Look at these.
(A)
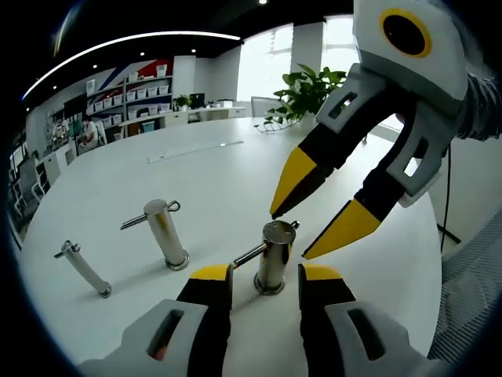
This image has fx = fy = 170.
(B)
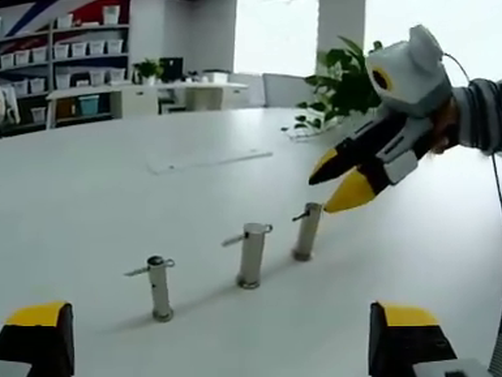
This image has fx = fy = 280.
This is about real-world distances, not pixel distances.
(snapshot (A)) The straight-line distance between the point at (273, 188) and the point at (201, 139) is 0.393 metres.
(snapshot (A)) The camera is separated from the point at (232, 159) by 0.375 metres.
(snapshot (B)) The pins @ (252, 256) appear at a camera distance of 0.244 metres.
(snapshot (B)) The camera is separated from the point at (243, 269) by 0.253 metres.
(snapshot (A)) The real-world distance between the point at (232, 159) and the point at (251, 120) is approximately 0.847 metres.
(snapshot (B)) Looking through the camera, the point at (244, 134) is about 0.841 metres away.
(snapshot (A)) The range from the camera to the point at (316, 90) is 0.615 metres.
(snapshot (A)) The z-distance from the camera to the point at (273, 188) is 0.268 metres.
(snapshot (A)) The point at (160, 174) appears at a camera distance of 0.290 metres.
